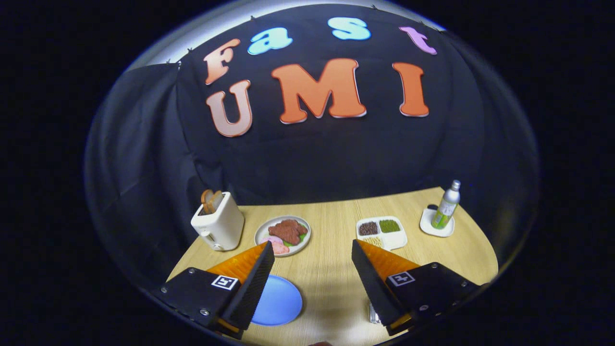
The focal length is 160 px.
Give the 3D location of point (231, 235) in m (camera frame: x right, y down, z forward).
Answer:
(-0.274, 0.222, 0.460)

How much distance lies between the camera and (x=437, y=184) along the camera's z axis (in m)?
0.648

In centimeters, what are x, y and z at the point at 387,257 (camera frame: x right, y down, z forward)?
(5.9, 6.9, 9.8)

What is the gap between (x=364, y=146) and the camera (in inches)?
24.59

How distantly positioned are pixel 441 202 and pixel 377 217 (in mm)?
238

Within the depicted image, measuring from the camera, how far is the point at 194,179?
0.767 metres

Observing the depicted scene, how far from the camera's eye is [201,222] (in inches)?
15.04

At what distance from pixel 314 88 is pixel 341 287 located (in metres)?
0.758

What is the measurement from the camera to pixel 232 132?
68.9 cm

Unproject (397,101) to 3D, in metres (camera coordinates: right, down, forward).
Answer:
(0.349, -0.362, 0.494)

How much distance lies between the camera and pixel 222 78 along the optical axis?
532mm

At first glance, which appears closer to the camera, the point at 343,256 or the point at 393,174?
the point at 343,256

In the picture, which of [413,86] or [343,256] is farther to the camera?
[413,86]

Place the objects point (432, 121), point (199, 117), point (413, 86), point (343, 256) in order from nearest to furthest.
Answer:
1. point (343, 256)
2. point (413, 86)
3. point (432, 121)
4. point (199, 117)

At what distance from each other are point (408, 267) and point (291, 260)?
41.5cm

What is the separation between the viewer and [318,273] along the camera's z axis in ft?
1.167

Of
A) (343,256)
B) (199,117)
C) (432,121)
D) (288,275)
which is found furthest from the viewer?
(199,117)

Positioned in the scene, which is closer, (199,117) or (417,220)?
(417,220)

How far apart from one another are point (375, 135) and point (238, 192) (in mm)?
838

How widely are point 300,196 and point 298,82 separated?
634 mm

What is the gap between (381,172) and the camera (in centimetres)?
67.5

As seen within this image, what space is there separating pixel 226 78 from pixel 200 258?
92.5cm

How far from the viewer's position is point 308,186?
2.573ft
